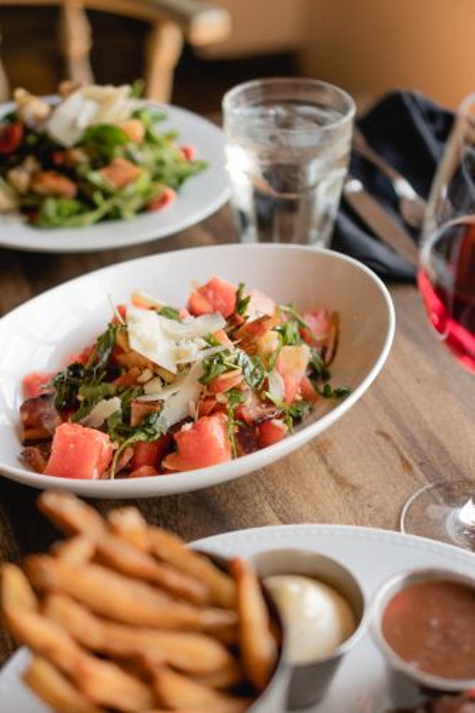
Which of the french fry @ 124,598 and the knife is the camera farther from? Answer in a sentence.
The knife is deeper.

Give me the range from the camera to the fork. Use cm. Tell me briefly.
Somewhere near 97.7 cm.

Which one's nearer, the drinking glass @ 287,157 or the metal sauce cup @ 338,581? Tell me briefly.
Going with the metal sauce cup.

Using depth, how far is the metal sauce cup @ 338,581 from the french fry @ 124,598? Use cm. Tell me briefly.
10.0 cm or so.

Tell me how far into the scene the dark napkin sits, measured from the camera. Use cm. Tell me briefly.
102.1 cm or so.

